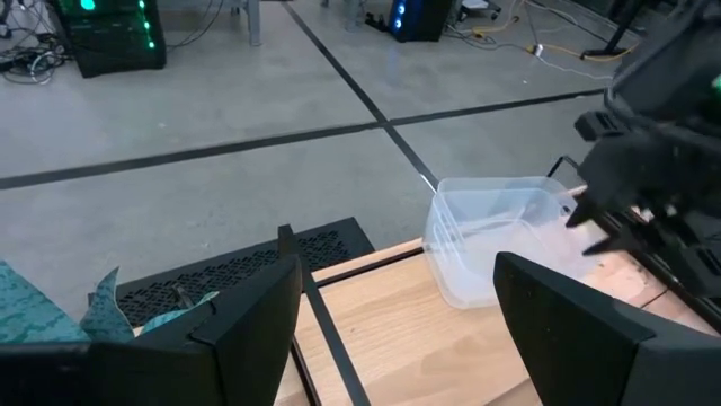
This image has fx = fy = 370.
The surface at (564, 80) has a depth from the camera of 3.350 m.
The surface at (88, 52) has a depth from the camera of 2.072 m.
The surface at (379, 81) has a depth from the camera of 2.713 m.
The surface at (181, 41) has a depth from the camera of 2.608 m.
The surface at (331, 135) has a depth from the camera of 2.153 m.
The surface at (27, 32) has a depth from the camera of 2.276 m.
